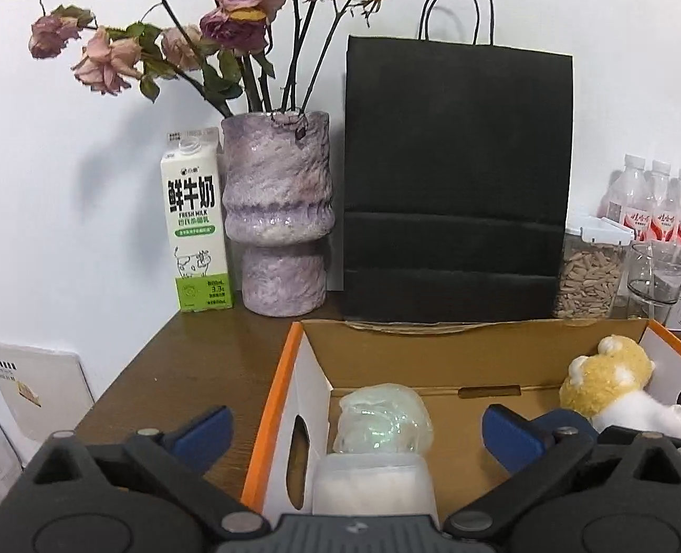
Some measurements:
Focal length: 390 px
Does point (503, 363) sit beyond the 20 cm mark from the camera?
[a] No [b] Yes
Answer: b
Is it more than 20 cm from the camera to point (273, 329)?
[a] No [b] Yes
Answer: b
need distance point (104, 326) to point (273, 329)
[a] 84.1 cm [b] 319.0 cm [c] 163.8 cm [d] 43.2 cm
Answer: d
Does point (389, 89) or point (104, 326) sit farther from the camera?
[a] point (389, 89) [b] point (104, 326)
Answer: b
